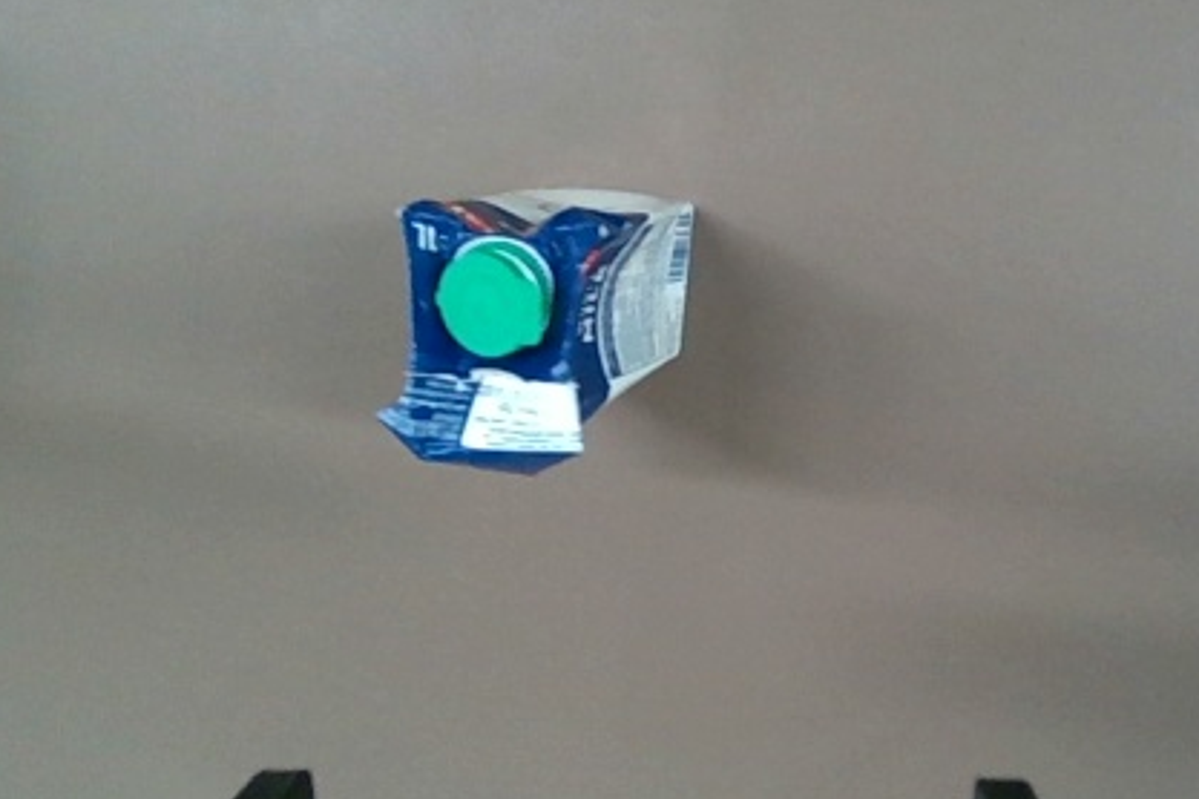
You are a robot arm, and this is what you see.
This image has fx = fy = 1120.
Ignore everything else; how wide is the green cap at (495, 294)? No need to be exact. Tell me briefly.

Approximately 3 centimetres.

